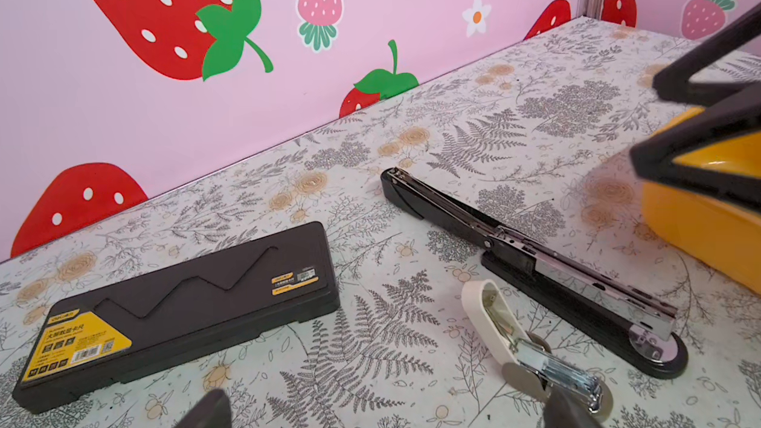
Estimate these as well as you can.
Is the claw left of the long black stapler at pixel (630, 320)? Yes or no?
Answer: Yes
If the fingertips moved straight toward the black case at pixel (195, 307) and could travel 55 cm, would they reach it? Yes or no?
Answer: Yes
